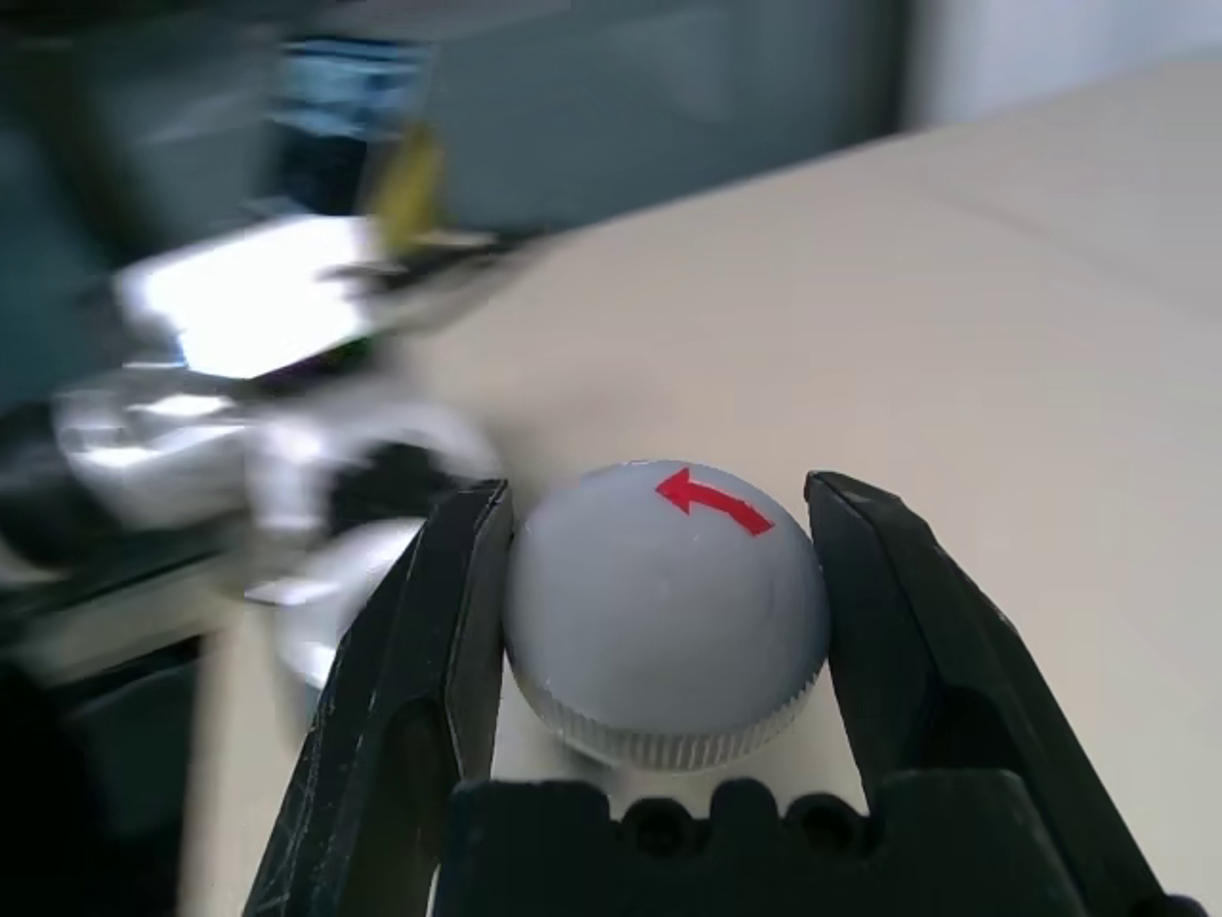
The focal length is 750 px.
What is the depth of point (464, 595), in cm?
9.0
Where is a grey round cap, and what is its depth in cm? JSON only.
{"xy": [669, 602], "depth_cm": 10.2}
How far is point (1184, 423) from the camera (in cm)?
37.8
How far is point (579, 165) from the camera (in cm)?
127.6
